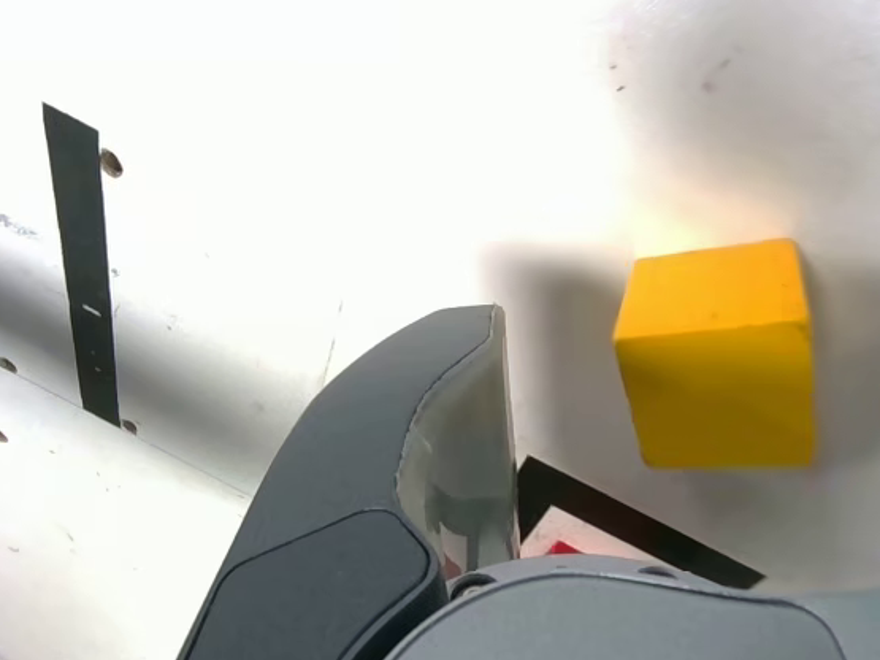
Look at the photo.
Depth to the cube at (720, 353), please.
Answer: 13.2 cm
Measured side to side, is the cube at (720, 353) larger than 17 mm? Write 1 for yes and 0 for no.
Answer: 1
